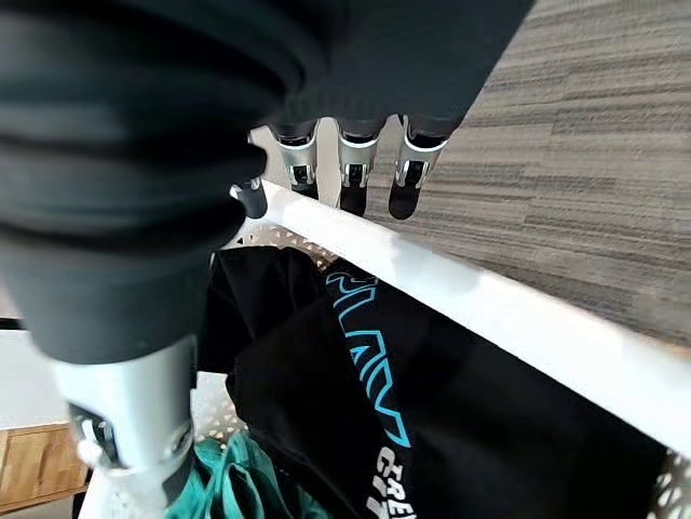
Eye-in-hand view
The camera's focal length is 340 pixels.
Relative to the camera, the spot at pixel (269, 215) is deeper than the spot at pixel (207, 207) by 11.1 centimeters.
Of the spot at pixel (620, 442) and the spot at pixel (501, 230), nearest the camera position is the spot at pixel (620, 442).
The spot at pixel (56, 247) lies at roughly 5.2 centimeters from the camera.
In this photo, of the spot at pixel (82, 366) and the spot at pixel (534, 224), the more distant one is the spot at pixel (534, 224).
